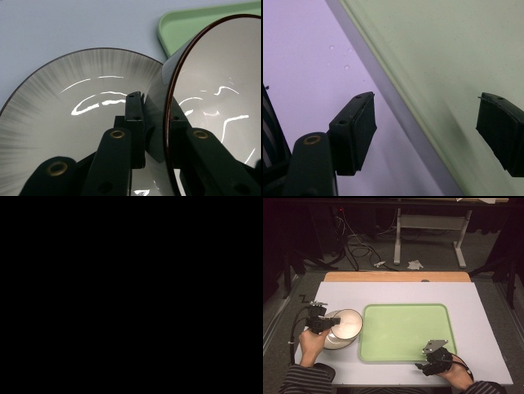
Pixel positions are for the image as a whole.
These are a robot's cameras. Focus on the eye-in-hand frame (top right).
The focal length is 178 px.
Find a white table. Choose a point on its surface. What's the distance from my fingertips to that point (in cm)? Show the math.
Where the fingertips would meet: pixel (425, 108), depth ≈ 11.2 cm
White table: pixel (300, 49), depth ≈ 13.9 cm
Ahead = object depth − fingertip depth = 13.9 − 11.2 = 2.7 cm
Right of the fingertips ≈ -9.6 cm
Down from the fingertips ≈ -4.5 cm
Straight-line distance = √(ahead² + right² + down²) = √(2.7² + (-9.6)² + (-4.5)²) = 10.9 cm
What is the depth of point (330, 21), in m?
0.147
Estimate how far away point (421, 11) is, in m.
0.151
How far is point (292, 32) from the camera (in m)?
0.143
